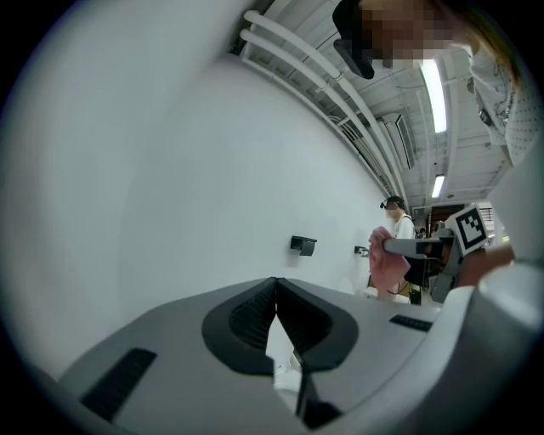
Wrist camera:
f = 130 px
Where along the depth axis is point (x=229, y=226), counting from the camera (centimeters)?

~71.1cm.

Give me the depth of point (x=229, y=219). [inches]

~28.2in.

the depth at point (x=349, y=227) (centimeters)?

~140.8cm.

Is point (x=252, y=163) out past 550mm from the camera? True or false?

True.

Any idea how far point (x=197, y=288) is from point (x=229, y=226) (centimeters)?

~39.6cm.

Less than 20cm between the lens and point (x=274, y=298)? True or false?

True.

